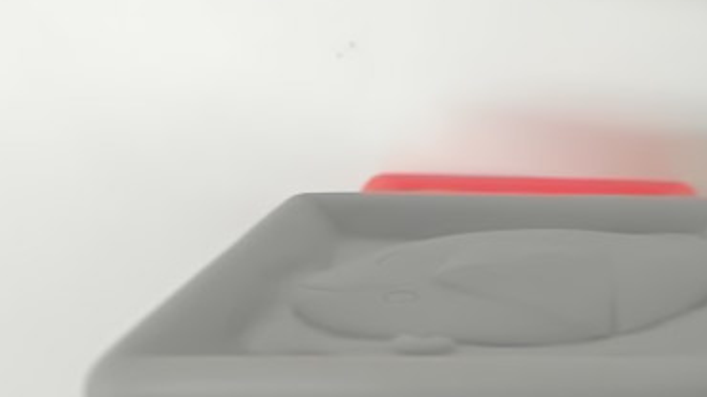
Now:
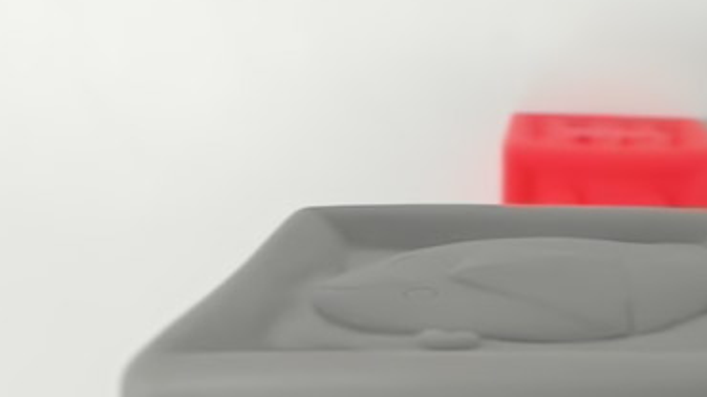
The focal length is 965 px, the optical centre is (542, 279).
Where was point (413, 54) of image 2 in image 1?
[185, 74]
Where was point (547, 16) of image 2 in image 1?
[418, 4]
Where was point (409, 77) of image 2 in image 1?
[181, 114]
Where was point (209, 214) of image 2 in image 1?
out of view
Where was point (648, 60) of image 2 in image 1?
[600, 80]
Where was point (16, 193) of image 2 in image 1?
out of view
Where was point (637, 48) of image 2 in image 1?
[579, 60]
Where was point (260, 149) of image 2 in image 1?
out of view
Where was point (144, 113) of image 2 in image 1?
out of view
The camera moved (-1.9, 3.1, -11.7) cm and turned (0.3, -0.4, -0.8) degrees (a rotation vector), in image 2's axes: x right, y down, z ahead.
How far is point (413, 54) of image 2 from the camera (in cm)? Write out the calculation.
In image 1: (185, 74)
Lens distortion: small
With the camera's turn undone = (185, 74) rotated by (-0.3, 0.4, 0.8) degrees = (196, 75)
Parallax in x = 196 - 413 = -217 px
Pixels from centre = 196 - 542 = -346 px
Depth = (focal length · move right - pixels from centre · move ahead) / parallax = (965 · (-1.9) - (-346) · (-11.7)) / (-217) = (-1833.5 - 4048.2) / (-217) = -5881.7 / (-217) = 27.1 cm
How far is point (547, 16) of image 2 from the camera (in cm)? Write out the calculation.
In image 1: (418, 4)
Lens distortion: small
With the camera's turn undone = (418, 4) rotated by (-0.3, 0.4, 0.8) degrees = (429, 8)
Parallax in x = 429 - 547 = -118 px
Pixels from centre = 429 - 542 = -113 px
Depth = (focal length · move right - pixels from centre · move ahead) / parallax = (965 · (-1.9) - (-113) · (-11.7)) / (-118) = (-1833.5 - 1322.1) / (-118) = -3155.6 / (-118) = 26.7 cm
